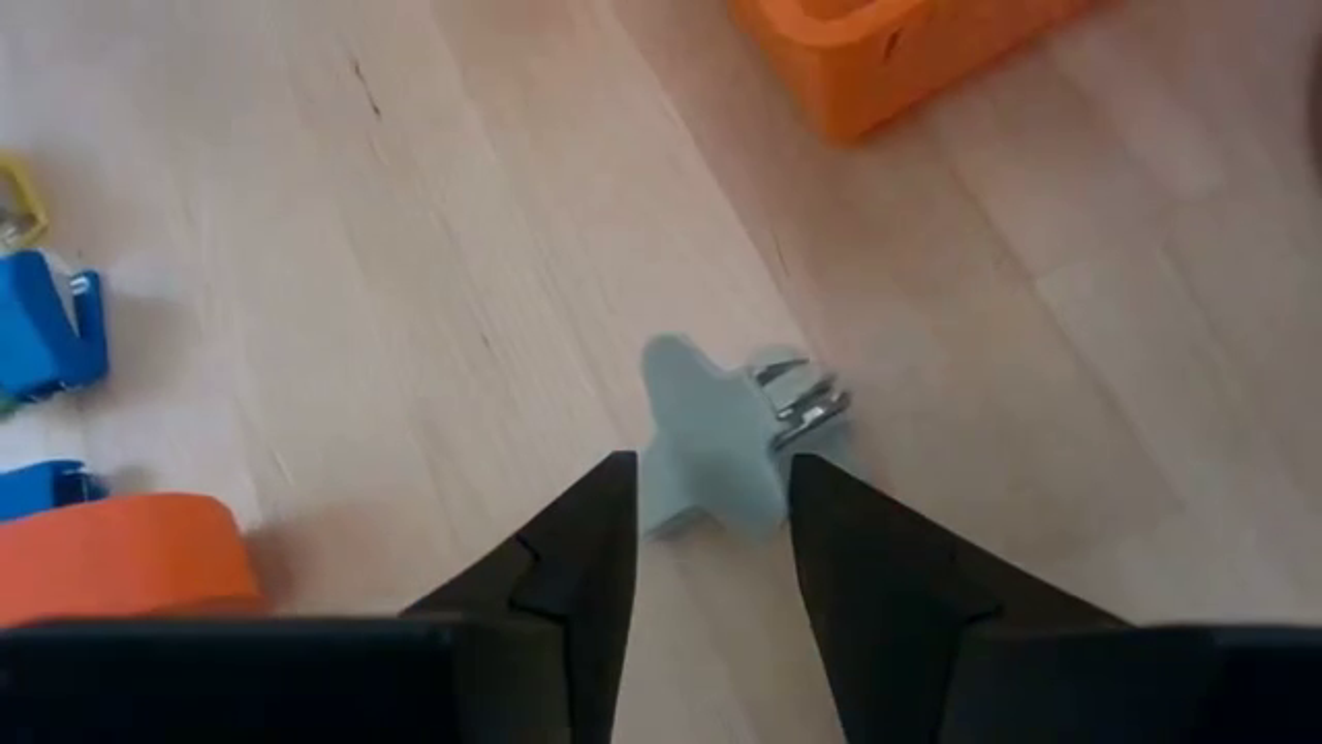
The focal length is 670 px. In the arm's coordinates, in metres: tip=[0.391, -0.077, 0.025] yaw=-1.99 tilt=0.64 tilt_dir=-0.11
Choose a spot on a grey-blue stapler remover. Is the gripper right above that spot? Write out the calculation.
Grey-blue stapler remover: pixel (711, 439)
Spot straight below the gripper: (743, 498)
Offset right in the image ≈ -0.007 m
Offset up in the image ≈ 0.013 m
Image right, in the arm's axes = (cos(yaw), sin(yaw)) = (cos(-1.99), sin(-1.99)) = (-0.407, -0.913)
Image up, in the arm's axes = (-sin(yaw), cos(yaw)) = (0.913, -0.407)
Move = offset right × image right + offset up × image up = -0.007 × (-0.407, -0.913) + 0.013 × (0.913, -0.407) = (0.015, 0.001) m
Target = tip + move = (0.391, -0.077) + (0.015, 0.001) = (0.406, -0.076) m
Length of the move = √(0.015² + 0.001²) = 0.015 m
Lined up (within 0.02 m)? 0.015 < 0.02, so yes
